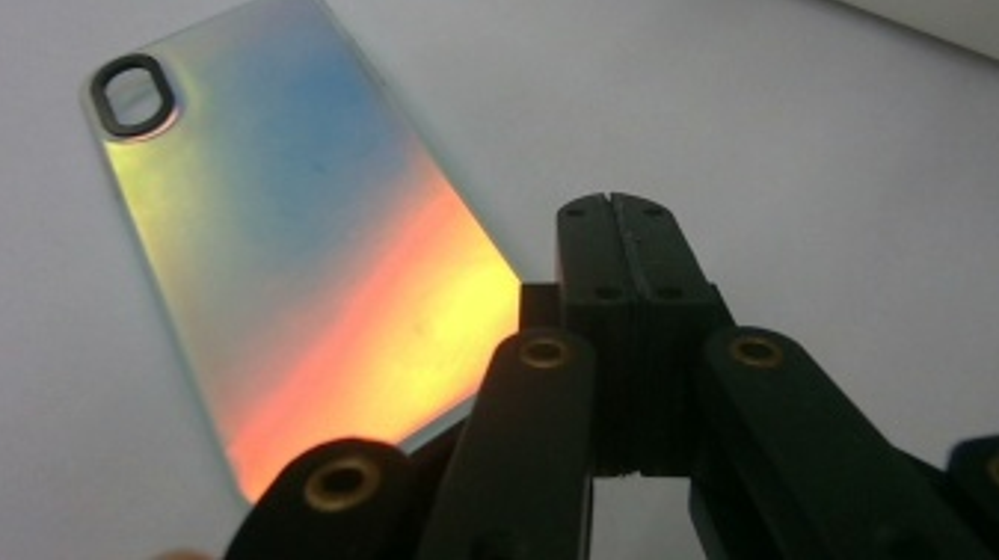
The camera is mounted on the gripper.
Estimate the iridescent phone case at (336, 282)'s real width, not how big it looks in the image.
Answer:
77 mm wide.
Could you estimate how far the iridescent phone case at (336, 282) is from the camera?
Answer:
The iridescent phone case at (336, 282) sits about 161 mm away.
